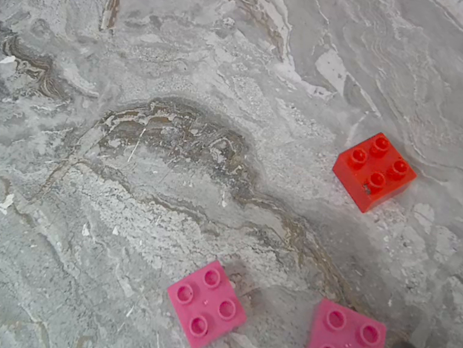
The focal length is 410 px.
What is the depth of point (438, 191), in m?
0.251
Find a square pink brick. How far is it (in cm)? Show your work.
Location: (205, 302)
Edge pixels: (178, 319), (233, 291)
Span in pixels = √((233 − 178)² + (319 − 291)²) = 62 px
Physical span ≈ 3.2 cm
Depth = focal length × physical span ÷ span in pixels = 410 × 3.2 ÷ 62 = 21.2 cm
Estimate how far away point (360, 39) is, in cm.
31.4
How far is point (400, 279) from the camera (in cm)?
23.0
